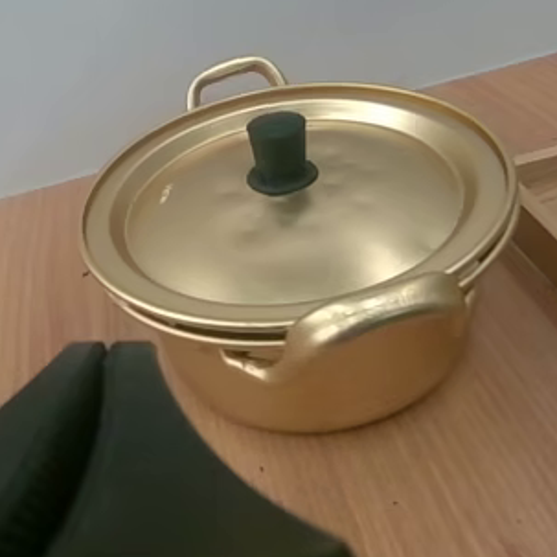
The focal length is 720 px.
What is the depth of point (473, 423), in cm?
26.5
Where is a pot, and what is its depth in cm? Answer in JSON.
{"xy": [300, 236], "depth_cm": 25.8}
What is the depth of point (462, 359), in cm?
29.2
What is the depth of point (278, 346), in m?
0.22
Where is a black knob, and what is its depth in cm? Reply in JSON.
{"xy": [284, 171], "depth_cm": 27.7}
